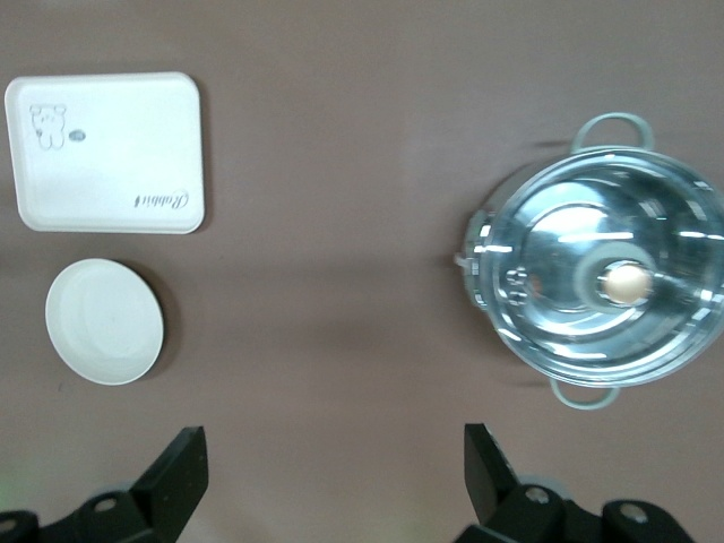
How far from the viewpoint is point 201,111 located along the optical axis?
0.606 m

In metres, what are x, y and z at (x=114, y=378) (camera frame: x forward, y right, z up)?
(0.682, -0.393, -0.165)

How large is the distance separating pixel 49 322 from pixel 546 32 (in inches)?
31.90

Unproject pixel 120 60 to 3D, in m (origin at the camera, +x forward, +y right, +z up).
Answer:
(0.611, -0.345, 0.300)

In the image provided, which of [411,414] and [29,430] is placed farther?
[29,430]

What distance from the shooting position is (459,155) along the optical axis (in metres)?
0.562

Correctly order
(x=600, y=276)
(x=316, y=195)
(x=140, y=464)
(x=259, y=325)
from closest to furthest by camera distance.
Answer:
(x=600, y=276) → (x=316, y=195) → (x=259, y=325) → (x=140, y=464)

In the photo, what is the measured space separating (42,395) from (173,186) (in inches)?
17.54

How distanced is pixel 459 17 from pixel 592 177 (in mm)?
255

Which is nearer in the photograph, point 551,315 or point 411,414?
point 551,315

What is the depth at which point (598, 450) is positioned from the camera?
0.601 meters

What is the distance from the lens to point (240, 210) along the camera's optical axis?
623 millimetres

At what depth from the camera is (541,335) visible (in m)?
0.490

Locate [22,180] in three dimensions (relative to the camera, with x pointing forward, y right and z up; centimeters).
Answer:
(66.4, -52.5, 14.2)

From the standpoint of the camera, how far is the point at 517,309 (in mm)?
476

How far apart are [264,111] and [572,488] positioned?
680mm

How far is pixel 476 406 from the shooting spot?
618mm

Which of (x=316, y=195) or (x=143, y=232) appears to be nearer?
(x=316, y=195)

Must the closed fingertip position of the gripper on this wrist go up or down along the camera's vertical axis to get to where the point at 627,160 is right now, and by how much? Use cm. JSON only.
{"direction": "up", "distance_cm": 17.1}

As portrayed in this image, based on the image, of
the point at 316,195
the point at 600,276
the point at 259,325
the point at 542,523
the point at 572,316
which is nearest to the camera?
the point at 542,523

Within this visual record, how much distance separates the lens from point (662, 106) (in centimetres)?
51.6

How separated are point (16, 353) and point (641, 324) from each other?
932 mm

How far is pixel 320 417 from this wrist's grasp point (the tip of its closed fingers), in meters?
0.524

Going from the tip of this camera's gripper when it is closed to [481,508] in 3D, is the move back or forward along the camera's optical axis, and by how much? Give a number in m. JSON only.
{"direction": "back", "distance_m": 0.037}

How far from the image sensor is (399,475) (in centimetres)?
65.5

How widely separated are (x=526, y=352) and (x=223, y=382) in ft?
1.491

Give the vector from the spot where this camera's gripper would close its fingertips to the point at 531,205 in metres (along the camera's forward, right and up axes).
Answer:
(0.341, 0.203, 0.138)
